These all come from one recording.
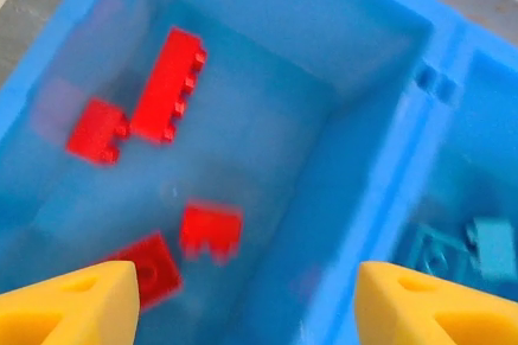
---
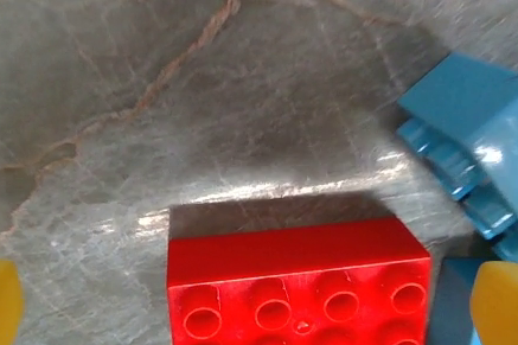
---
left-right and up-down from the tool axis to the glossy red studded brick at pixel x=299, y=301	Right by 13 mm and down by 18 mm
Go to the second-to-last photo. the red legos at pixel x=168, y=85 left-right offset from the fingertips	Left by 43 mm
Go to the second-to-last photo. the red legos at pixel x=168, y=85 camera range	260 mm
